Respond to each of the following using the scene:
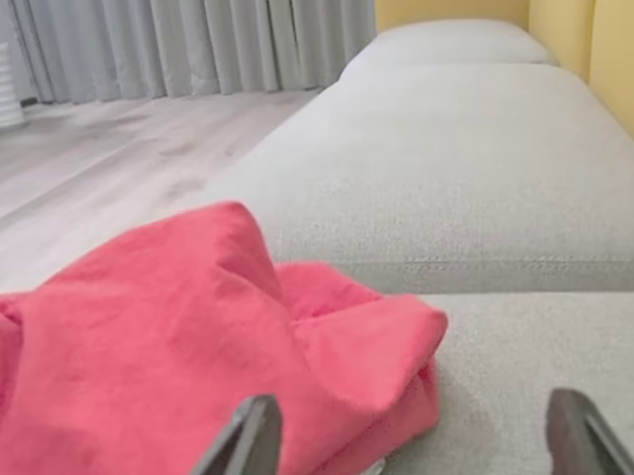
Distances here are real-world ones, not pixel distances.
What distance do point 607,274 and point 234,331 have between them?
0.423m

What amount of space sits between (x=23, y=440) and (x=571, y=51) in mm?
1620

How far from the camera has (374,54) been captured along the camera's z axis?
1960 millimetres

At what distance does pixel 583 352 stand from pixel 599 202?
13.56 inches

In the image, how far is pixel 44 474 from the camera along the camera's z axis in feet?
0.663

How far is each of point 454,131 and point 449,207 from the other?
0.889 ft

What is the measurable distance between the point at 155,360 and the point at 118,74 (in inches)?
155.69

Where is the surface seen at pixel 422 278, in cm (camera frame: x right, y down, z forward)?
(9.2, 3.5, 57.7)

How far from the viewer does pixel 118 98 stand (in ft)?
13.066

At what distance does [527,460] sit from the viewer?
23.8 cm

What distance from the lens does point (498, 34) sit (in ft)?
6.883

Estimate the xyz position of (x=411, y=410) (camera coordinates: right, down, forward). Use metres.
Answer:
(0.035, 0.065, 0.239)

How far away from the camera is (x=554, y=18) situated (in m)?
1.840

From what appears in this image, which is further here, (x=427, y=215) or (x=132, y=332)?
(x=427, y=215)

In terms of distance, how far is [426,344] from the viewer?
0.802ft

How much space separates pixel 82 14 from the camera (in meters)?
3.874

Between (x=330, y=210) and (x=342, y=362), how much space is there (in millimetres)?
425

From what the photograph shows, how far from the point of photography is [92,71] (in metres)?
3.956

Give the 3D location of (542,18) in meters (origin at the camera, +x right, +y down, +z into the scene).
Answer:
(0.708, -0.682, 2.135)
